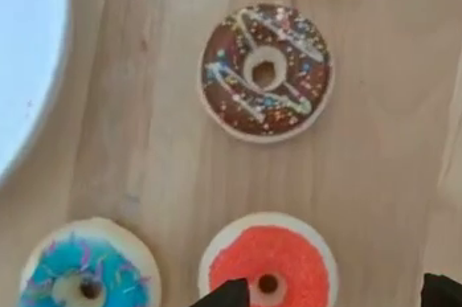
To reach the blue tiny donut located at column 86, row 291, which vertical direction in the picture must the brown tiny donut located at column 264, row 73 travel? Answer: down
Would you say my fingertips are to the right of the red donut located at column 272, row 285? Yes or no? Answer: yes
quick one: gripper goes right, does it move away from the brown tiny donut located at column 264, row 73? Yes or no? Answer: yes
